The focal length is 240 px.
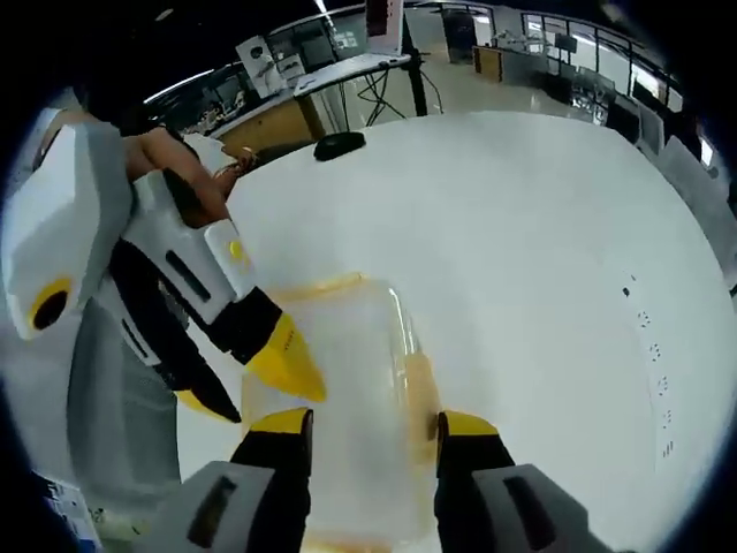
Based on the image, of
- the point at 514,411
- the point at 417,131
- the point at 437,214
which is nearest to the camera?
the point at 514,411

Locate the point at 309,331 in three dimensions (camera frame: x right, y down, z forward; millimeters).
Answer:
(-61, 37, 236)

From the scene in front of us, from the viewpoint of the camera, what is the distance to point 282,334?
0.319ft

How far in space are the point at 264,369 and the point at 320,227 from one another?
243mm

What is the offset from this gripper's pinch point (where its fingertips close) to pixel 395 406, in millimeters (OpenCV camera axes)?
(9, 36, 55)

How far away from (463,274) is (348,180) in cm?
23.6

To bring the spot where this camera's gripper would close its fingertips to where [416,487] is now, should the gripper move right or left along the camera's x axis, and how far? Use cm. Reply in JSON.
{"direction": "right", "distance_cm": 2.5}

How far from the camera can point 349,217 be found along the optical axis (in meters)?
0.300

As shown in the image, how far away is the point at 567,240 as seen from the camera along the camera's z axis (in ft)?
0.682

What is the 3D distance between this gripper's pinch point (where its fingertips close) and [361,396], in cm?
7.5

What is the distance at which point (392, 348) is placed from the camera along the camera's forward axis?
0.207m

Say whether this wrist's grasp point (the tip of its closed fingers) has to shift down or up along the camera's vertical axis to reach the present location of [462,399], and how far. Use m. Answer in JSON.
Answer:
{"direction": "down", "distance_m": 0.028}

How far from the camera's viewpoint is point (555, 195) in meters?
0.242

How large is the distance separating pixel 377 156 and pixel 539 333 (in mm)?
360

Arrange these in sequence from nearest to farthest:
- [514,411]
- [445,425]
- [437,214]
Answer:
[445,425] < [514,411] < [437,214]

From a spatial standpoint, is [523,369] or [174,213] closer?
[174,213]

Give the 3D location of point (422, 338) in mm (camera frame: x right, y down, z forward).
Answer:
(45, 38, 205)

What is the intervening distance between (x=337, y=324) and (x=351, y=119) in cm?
179.1

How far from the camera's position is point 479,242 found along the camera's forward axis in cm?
23.6

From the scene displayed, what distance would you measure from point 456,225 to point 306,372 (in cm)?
22.6

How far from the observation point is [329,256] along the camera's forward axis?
10.85 inches

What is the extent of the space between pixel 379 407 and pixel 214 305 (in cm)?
15.4

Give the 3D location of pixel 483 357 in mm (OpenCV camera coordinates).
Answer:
(94, 53, 182)

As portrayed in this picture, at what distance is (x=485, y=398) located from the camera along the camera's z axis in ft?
0.544

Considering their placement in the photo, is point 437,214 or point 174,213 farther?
point 437,214

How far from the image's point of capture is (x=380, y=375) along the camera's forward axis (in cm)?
19.8

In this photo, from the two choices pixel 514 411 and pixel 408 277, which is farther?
pixel 408 277
